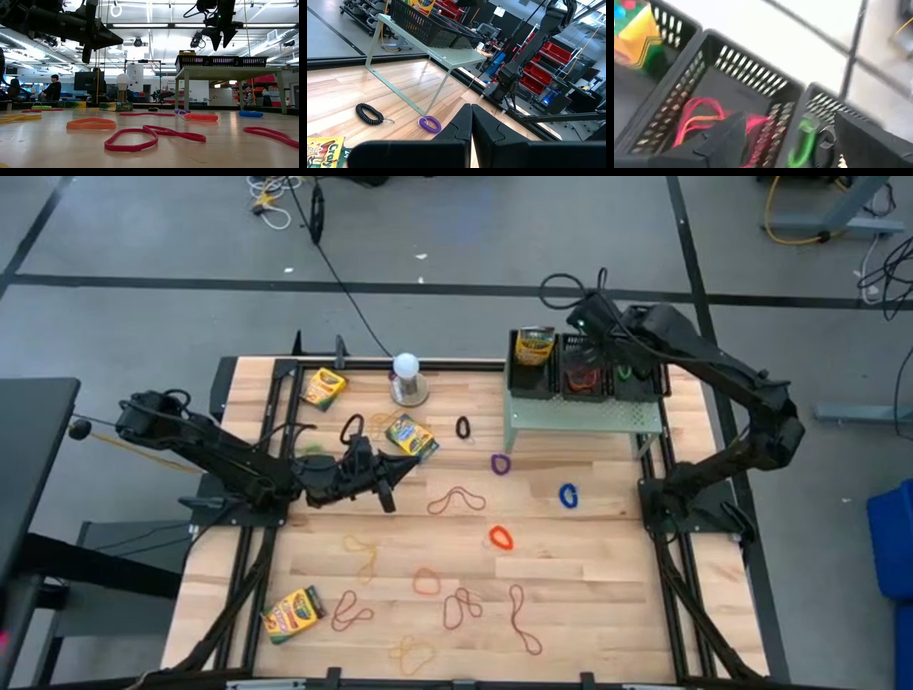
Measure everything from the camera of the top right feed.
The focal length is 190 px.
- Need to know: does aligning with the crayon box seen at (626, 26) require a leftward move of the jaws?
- yes
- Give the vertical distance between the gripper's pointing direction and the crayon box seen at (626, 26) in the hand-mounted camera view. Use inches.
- According to the wrist camera, the crayon box seen at (626, 26) sits relative to the claw's center line at 2.0 inches up.
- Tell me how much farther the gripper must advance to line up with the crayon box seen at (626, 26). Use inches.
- Along where the gripper points, the separation between its tips and the crayon box seen at (626, 26) is 0.4 inches.
